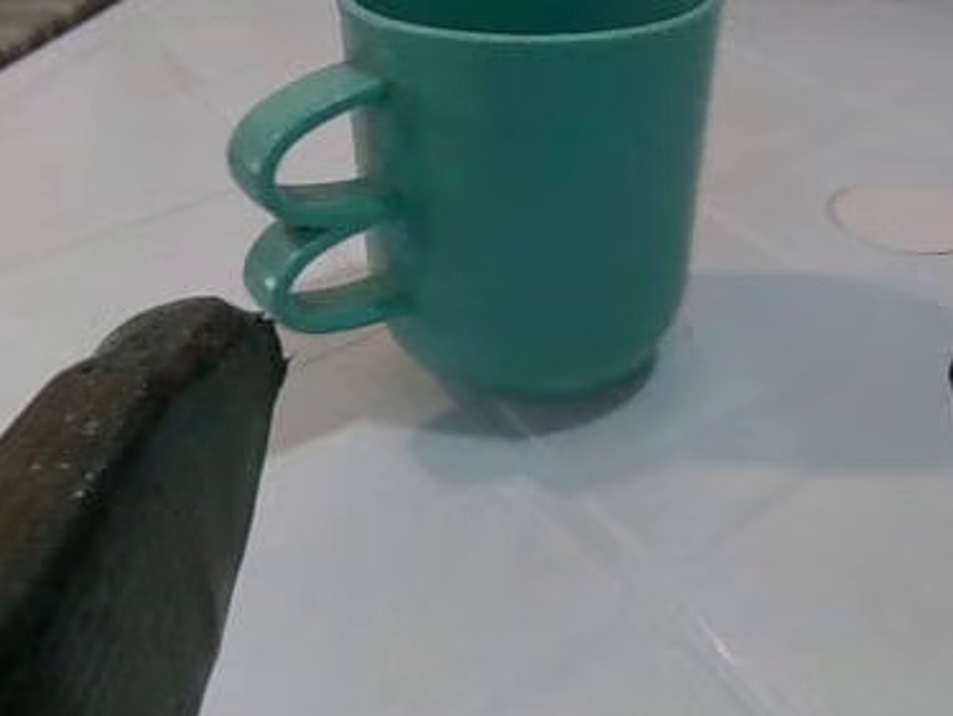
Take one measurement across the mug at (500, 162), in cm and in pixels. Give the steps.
Real size ≈ 9.7 cm
Endpoints: (235, 127), (697, 188)
Apparent size = √((697 - 235)² + (188 - 127)²) = 466 px
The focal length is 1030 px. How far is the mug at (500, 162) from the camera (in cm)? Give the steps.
Distance = focal length · real size / apparent size = 1030 · 9.7 / 466 = 21.4 cm
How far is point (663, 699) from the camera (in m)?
0.180
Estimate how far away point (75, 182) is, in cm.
35.9
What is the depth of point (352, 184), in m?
0.213
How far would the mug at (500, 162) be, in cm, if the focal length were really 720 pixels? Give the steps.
Distance = focal length · real size / apparent size = 720 · 9.7 / 466 = 15.0 cm
